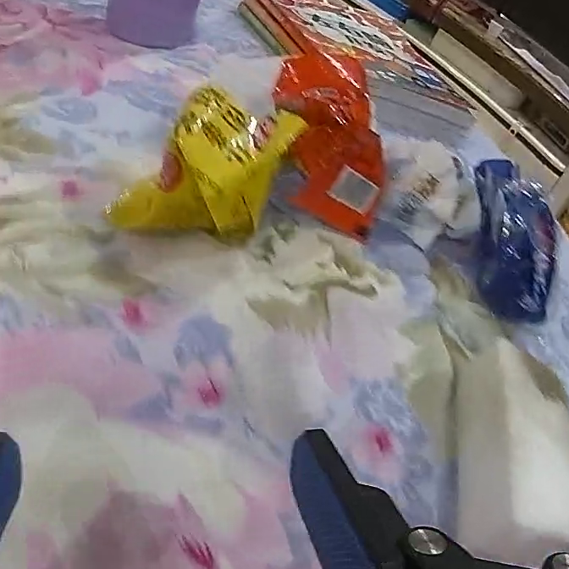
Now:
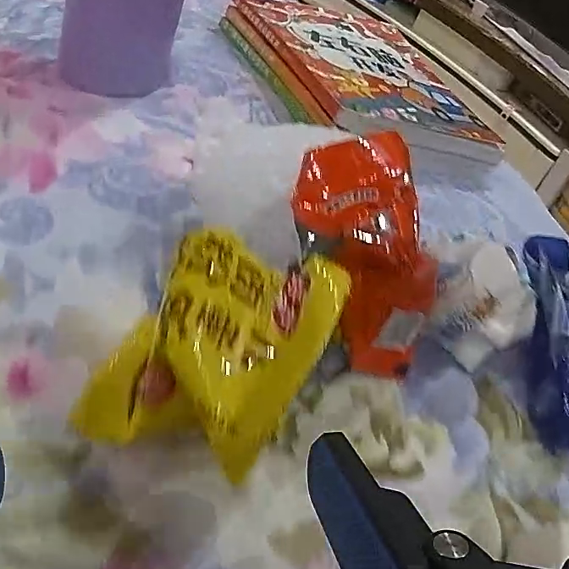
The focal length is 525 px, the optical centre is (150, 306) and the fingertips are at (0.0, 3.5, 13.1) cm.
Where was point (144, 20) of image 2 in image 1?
out of view
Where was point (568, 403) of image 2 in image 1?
[509, 274]
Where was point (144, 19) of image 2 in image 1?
out of view
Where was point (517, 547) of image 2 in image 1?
[467, 378]
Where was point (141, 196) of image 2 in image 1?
[165, 105]
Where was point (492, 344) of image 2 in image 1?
[440, 223]
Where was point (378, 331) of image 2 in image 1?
[334, 179]
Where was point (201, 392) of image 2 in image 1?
[198, 165]
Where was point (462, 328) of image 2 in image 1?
[413, 208]
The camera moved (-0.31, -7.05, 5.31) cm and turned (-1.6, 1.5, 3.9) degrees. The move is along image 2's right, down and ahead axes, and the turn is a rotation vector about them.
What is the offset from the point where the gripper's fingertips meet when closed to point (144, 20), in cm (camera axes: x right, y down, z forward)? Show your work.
Match in image 1: out of view, so can't triangulate
Depth by eye ~ 23.1 cm
Right of the camera ~ -0.3 cm
Down from the camera ~ -14.1 cm
From the fingertips = (right, down, depth) - fingertips = (-0.3, -14.1, 23.1) - (0.0, 3.5, 13.1) = (-0.3, -17.6, 10.0) cm
Between the fingers? no
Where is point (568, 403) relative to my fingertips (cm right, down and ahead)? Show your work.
Match in image 1: (509, 274)
Lens distortion: too large to triangulate
Depth by eye ~ 15.0 cm
Right of the camera ~ 15.9 cm
Down from the camera ~ 3.7 cm
From the fingertips = (right, down, depth) - fingertips = (15.9, 3.7, 15.0) - (0.0, 3.5, 13.1) = (15.9, 0.2, 1.9) cm
Between the fingers? no
